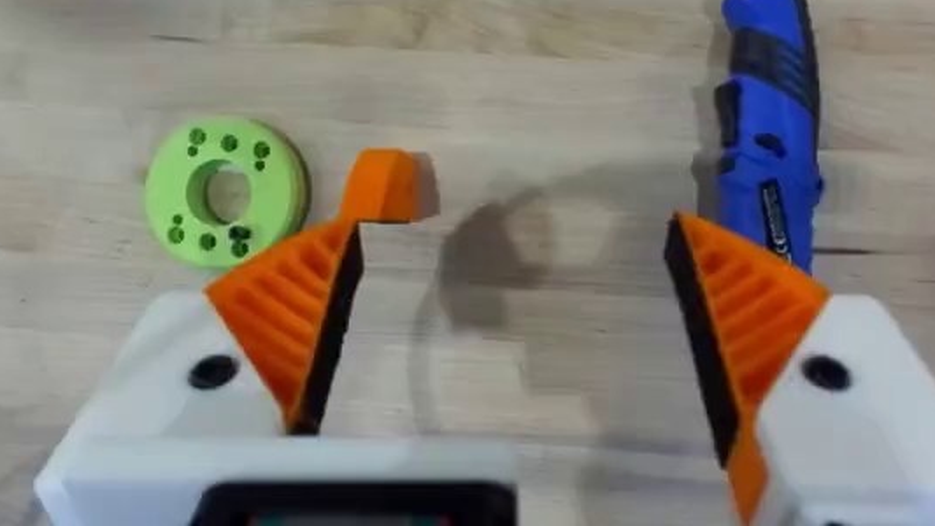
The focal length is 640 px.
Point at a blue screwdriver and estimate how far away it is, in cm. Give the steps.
Pixel: (769, 95)
Endpoints: (722, 129), (818, 127)
Size in pixels = √((818 - 722)² + (129 - 127)²) = 96 px
Real size ≈ 4.8 cm
Distance from the camera = focal length × real size / size in pixels = 640 × 4.8 / 96 = 32.0 cm
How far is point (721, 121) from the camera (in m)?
0.357
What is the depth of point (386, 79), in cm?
38.5
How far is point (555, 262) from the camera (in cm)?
37.5
